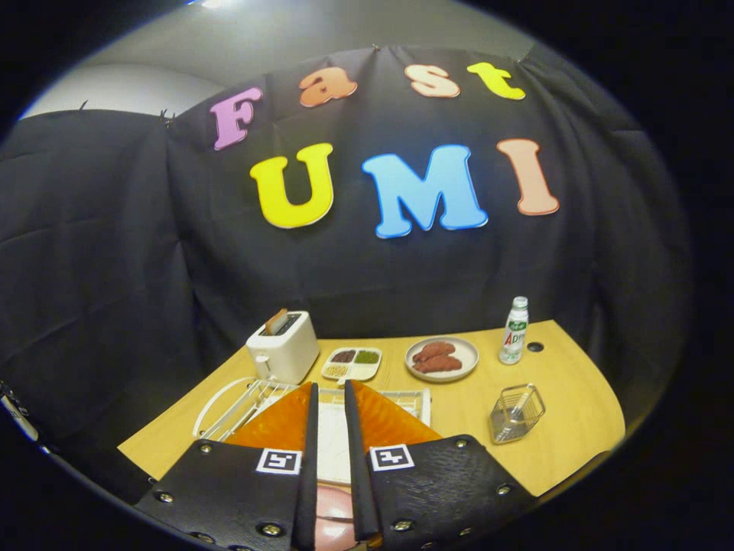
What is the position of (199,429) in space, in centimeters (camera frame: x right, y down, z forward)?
(-36.0, 39.9, 36.0)

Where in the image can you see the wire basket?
(516, 415)

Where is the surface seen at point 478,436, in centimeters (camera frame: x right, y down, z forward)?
(22.4, 33.3, 33.8)

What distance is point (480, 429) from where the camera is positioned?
354 mm

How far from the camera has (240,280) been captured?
878 mm

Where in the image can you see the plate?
[333,504]

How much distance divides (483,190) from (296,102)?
751 millimetres

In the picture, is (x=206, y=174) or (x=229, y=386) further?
(x=206, y=174)

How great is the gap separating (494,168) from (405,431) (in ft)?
2.743

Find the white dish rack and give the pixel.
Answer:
[231,409]

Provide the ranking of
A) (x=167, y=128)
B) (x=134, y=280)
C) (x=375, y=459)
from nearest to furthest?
(x=375, y=459) → (x=134, y=280) → (x=167, y=128)

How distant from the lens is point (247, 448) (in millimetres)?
59

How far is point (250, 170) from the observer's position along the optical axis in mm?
778

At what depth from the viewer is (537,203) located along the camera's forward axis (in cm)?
65.3

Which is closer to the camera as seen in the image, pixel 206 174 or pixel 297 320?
pixel 297 320

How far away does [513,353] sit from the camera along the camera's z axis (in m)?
0.535

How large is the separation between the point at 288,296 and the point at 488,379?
2.334ft

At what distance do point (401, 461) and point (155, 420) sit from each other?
711 millimetres

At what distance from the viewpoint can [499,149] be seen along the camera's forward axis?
0.635 m

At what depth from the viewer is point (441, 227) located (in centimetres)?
73.4
